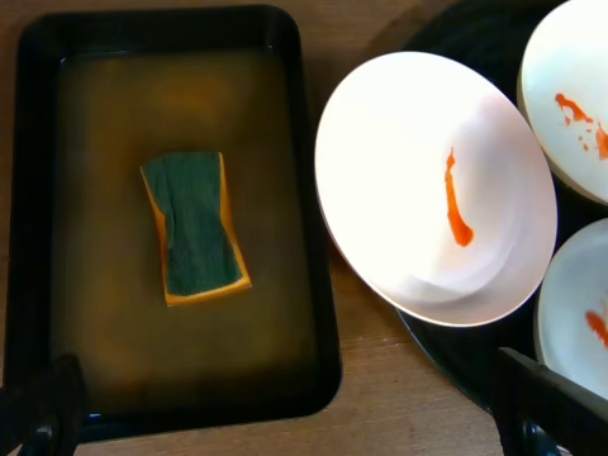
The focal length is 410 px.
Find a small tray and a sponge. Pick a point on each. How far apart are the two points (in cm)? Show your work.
Small tray: at (31, 190), depth: about 26.6 cm
Sponge: at (194, 226), depth: about 26.2 cm
Gap in the image plane: about 11.1 cm
Depth gap = 26.6 - 26.2 = 0.4 cm
Straight-line distance = sqrt(gap in the image plane^2 + depth gap^2) = sqrt(11.1^2 + 0.4^2) = 11.1 cm
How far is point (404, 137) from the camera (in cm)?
30.0
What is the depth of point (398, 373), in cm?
27.8
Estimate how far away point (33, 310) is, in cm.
25.5
